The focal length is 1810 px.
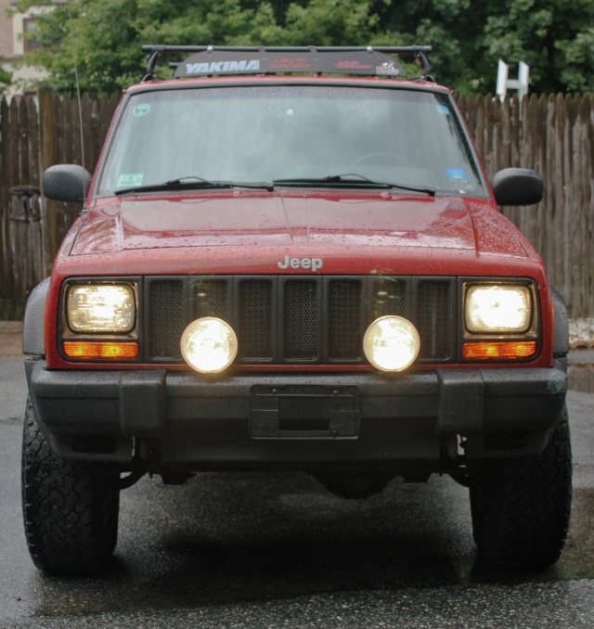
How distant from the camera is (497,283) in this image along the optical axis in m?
6.11

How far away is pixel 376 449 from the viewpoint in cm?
616

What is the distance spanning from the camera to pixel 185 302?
19.7 feet

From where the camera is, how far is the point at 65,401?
19.3 ft

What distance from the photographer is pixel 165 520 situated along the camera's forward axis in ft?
27.4

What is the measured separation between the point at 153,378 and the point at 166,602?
99 cm

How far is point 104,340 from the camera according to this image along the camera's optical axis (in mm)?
6046

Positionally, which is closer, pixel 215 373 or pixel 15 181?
pixel 215 373

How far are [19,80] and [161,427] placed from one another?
4533cm

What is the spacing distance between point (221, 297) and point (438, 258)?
745 millimetres

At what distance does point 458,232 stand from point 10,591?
209 centimetres

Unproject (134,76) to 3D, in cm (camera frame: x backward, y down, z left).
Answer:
(-4208, -554, 379)

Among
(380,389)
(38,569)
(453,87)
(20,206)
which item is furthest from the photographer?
(453,87)

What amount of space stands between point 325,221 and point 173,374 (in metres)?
1.04

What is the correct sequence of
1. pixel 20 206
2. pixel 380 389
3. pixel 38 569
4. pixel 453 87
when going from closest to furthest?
pixel 380 389 < pixel 38 569 < pixel 20 206 < pixel 453 87

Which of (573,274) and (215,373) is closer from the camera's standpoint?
(215,373)

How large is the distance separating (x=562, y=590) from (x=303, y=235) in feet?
5.24

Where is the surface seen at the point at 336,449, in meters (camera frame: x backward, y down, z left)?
(-6.13, 0.46, -0.13)

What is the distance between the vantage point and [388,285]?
6.05 metres

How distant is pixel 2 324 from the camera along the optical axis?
64.6 feet

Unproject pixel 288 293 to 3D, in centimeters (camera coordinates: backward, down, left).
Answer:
(-603, -7, 3)

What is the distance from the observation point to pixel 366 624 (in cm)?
594

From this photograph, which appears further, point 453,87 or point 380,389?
point 453,87
